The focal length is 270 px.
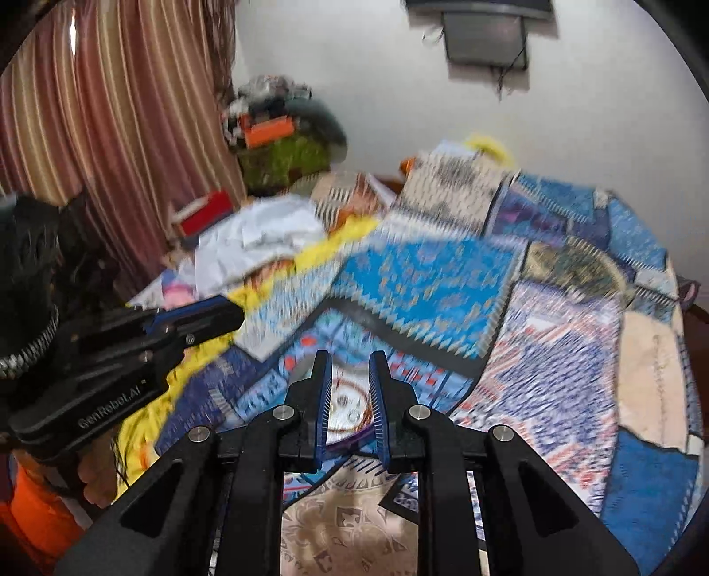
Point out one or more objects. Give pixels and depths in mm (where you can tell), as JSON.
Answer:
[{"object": "blue patchwork bedspread", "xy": [443, 282], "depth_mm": 340}, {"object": "striped curtain", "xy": [111, 111]}]

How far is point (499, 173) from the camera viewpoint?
0.572 m

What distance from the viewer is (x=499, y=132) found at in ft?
3.446

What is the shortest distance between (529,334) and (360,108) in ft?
5.323

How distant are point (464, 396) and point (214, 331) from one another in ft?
0.695

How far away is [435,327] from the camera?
302 millimetres

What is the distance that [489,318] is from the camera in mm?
288

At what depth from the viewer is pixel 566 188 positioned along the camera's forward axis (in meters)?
0.562

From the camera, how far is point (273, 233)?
791 millimetres

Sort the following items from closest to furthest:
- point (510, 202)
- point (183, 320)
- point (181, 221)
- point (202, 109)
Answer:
point (183, 320) → point (510, 202) → point (181, 221) → point (202, 109)

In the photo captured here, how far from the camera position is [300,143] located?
144.9 centimetres

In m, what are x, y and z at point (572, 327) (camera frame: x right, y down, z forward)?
(0.248, 0.037, 0.221)

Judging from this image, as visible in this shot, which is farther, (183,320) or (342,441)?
(342,441)

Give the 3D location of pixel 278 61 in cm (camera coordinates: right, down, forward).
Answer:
(-46.7, -162.6, 136.8)

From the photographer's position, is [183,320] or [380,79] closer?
[183,320]

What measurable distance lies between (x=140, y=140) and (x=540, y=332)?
194.2 centimetres

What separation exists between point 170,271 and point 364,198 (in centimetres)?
78.4

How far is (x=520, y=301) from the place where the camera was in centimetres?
29.1
